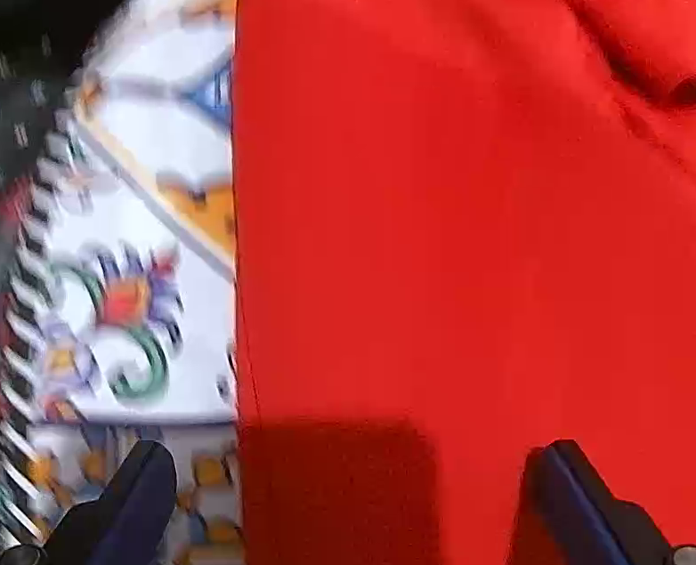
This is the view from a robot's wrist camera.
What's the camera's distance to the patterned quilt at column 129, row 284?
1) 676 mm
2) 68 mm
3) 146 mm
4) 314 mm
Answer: 3)
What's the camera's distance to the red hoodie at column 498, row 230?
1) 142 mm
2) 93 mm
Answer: 1)
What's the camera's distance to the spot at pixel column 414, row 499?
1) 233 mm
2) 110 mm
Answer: 2)
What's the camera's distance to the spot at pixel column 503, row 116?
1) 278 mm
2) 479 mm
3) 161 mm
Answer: 3)
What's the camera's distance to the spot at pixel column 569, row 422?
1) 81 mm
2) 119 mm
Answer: 2)
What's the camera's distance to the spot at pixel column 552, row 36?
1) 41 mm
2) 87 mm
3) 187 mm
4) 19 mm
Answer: 3)
